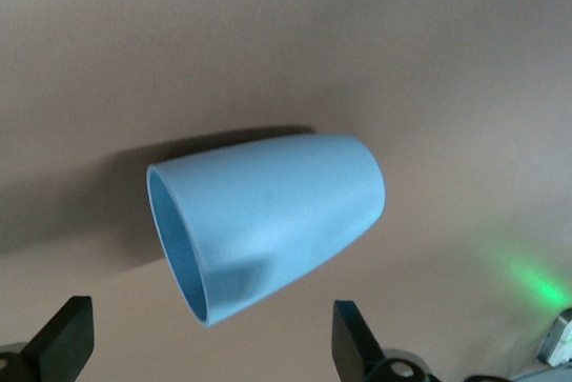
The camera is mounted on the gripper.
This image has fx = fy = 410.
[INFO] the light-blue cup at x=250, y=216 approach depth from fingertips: 1 cm
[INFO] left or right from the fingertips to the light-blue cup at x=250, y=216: Right
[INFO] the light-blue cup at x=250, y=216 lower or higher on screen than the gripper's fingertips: Higher
